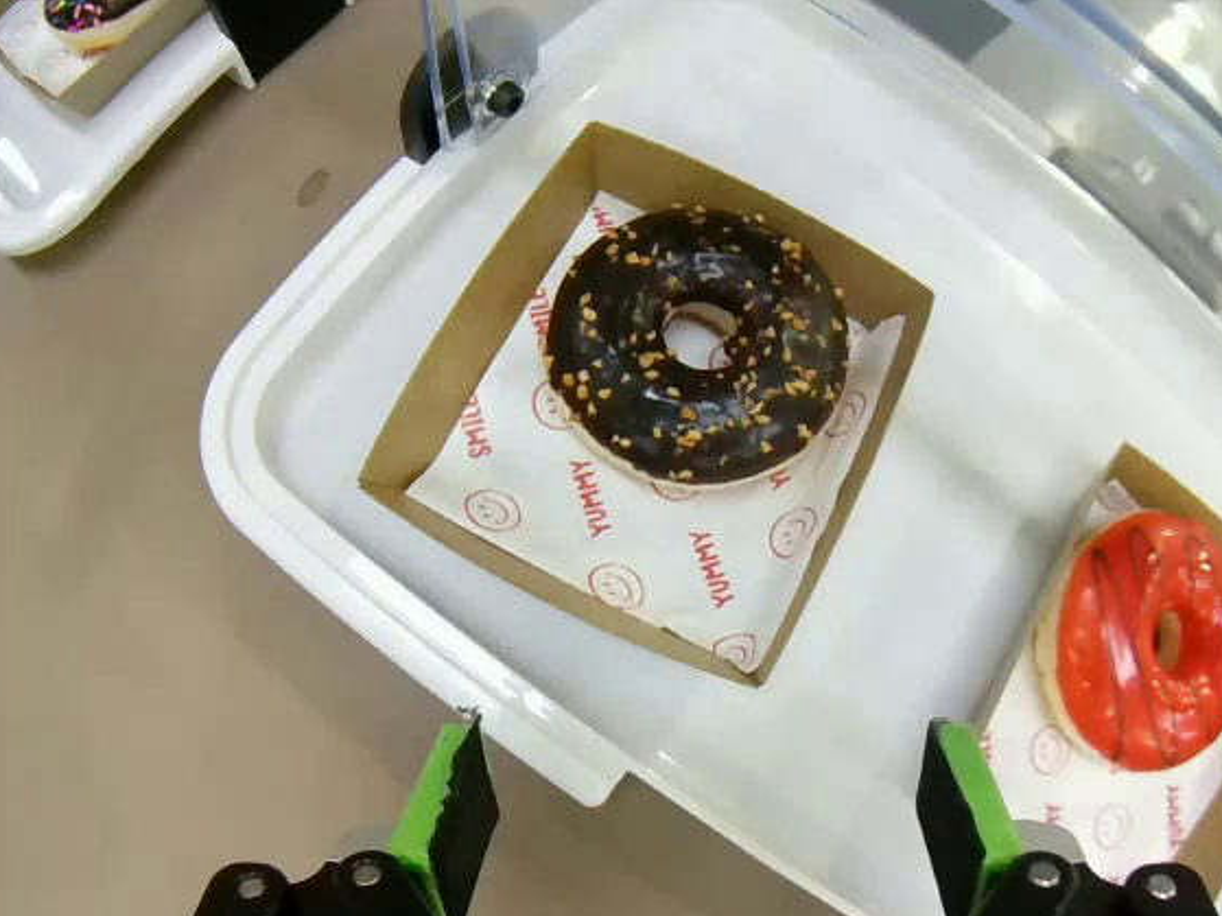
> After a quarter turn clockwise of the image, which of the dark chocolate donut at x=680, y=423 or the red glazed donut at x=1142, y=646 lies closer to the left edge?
the red glazed donut
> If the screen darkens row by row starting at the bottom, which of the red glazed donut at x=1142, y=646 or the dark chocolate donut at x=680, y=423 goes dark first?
the red glazed donut
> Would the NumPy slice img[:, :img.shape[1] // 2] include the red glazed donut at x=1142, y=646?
no
